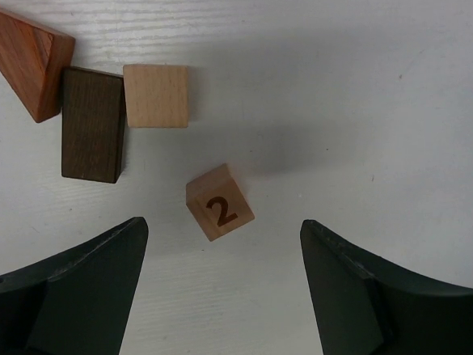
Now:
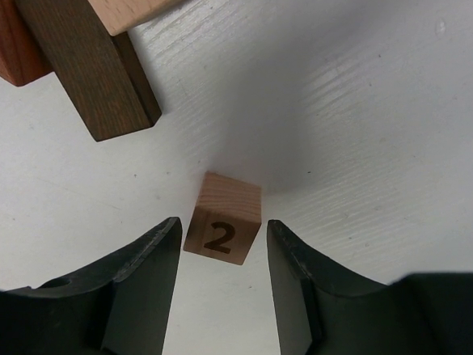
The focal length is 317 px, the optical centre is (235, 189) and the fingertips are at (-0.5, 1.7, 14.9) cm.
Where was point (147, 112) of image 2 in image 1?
[115, 173]
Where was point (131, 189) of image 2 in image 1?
[59, 219]
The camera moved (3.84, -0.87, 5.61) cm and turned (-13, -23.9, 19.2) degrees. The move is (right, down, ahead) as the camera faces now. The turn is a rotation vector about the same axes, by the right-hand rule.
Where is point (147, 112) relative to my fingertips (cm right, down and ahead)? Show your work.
Match in image 1: (115, 173)
Lens distortion: small
Corrected for the turn = (115, 173) rotated by (13, 23.9, -19.2) degrees = (239, 120)
Disparity in x = 239 − 147 = 92 px
Pixels from centre = 239 − 235 = 4 px
Depth = (focal length × move right − pixels from centre × move ahead) / disparity = (317 × 3.84 − 4 × 5.61) / 92 = (1217.28 − 22.44) / 92 = 1194.84 / 92 = 13.0 cm
Right of the camera = (x − centre x) × depth / focal length = (147 − 235) × 13.0 / 317 = -3.6 cm
Down from the camera = (y − centre y) × depth / focal length = (112 − 189) × 13.0 / 317 = -3.2 cm
Offset = (right, down, depth) − fingertips = (-3.6, -3.2, 13.0) − (-0.5, 1.7, 14.9) = (-3.1, -4.9, -1.9) cm
If I closed now, would that point be between the fingertips? no
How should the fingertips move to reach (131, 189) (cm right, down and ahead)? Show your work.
Match in image 1: (59, 219)
Lens distortion: small
Corrected for the turn = (59, 219) rotated by (13, 23.9, -19.2) degrees = (211, 177)
Disparity in x = 211 − 131 = 80 px
Pixels from centre = 211 − 235 = -24 px
Depth = (focal length × move right − pixels from centre × move ahead) / disparity = (317 × 3.84 − (-24) × 5.61) / 80 = (1217.28 − (-134.64)) / 80 = 1351.92 / 80 = 16.9 cm
Right of the camera = (x − centre x) × depth / focal length = (131 − 235) × 16.9 / 317 = -5.5 cm
Down from the camera = (y − centre y) × depth / focal length = (189 − 189) × 16.9 / 317 = 0.0 cm
Offset = (right, down, depth) − fingertips = (-5.5, 0.0, 16.9) − (-0.5, 1.7, 14.9) = (-5.0, -1.7, 2.0) cm
If I closed now, would that point be between the fingertips? no
